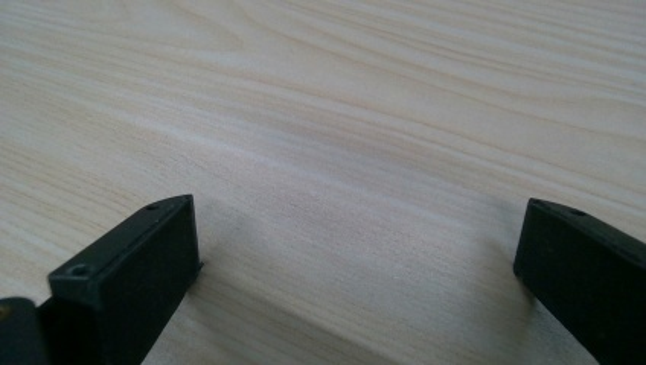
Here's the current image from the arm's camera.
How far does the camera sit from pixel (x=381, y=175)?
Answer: Approximately 11.5 centimeters.
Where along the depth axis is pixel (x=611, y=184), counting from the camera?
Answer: Roughly 11.3 centimeters from the viewpoint.
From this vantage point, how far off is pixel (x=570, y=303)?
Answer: It's 7.1 centimeters away.
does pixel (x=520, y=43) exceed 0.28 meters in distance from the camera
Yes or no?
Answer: No
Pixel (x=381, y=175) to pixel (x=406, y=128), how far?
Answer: About 2.3 centimeters apart.
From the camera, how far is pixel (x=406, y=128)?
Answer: About 12.4 centimeters from the camera.
